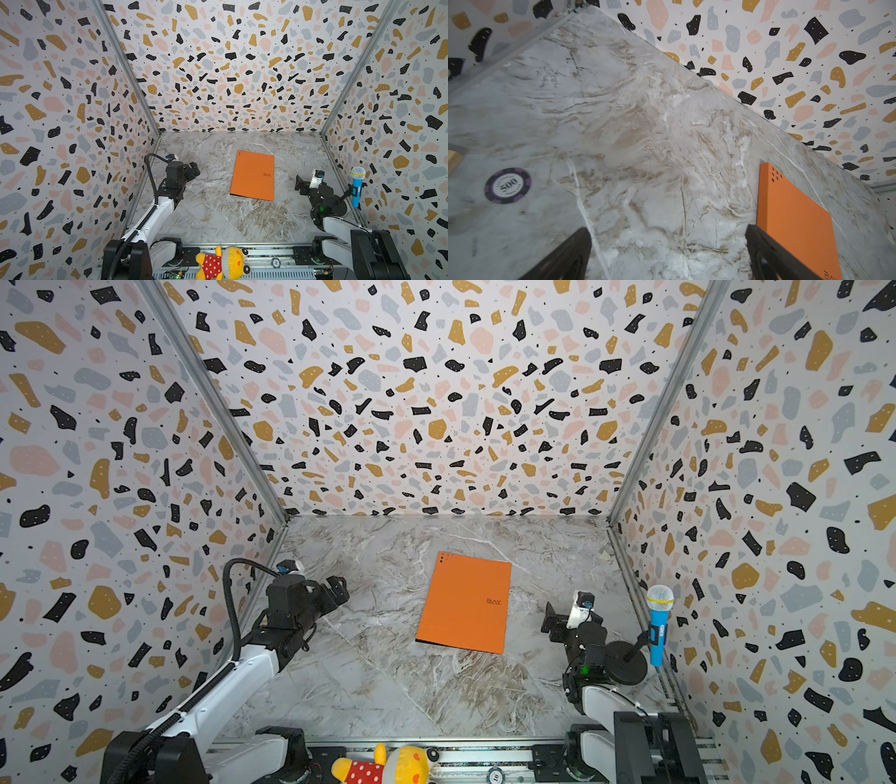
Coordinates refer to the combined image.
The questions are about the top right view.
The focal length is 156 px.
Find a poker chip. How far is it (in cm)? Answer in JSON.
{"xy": [508, 185], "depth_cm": 18.5}
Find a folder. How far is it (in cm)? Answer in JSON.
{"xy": [796, 225], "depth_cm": 33.9}
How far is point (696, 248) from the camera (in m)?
0.241
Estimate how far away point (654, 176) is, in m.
0.264
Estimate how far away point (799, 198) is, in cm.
38.2
